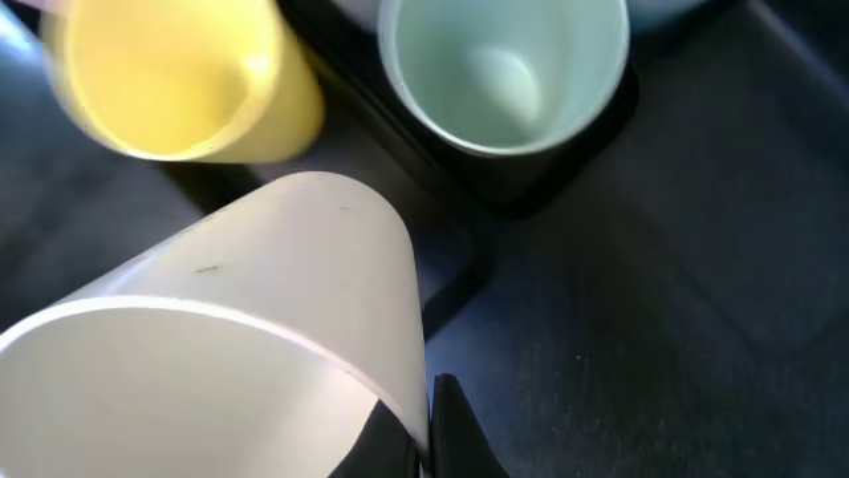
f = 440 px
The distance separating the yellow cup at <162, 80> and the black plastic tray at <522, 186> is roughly 16.0cm.
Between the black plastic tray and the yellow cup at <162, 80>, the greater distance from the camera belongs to the black plastic tray.
